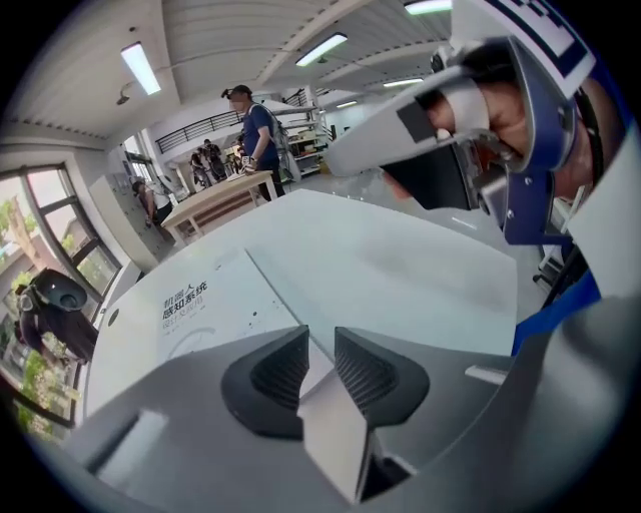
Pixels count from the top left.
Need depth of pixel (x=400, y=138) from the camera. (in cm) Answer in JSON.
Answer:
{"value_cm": 7.1}
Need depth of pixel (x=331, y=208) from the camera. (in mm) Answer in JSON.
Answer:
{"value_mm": 342}
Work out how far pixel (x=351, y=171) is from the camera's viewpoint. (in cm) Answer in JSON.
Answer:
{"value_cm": 9.8}
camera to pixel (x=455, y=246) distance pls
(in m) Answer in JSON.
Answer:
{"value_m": 0.184}
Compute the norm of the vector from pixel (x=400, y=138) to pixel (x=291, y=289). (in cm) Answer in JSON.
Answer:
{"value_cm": 17.9}
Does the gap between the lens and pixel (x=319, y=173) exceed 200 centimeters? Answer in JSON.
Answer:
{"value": true}
